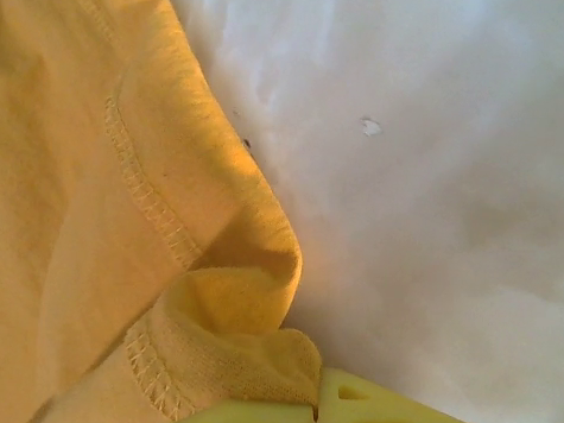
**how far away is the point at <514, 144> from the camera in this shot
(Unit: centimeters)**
8.5 cm.

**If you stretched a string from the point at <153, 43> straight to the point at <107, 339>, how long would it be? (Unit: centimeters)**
9.7 cm.

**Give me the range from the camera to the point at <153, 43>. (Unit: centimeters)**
14.1 cm.

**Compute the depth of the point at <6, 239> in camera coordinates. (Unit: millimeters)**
205 mm.

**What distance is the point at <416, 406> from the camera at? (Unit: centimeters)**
7.2 cm.

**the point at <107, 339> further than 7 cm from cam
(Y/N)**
Y.

